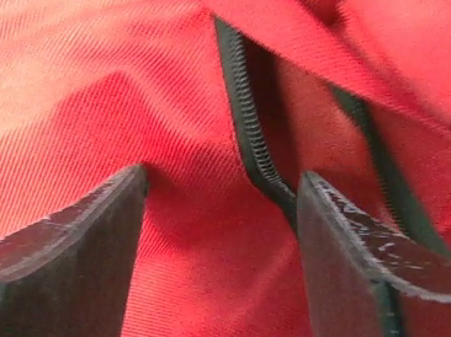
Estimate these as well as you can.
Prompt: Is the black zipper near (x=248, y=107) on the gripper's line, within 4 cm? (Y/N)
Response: Y.

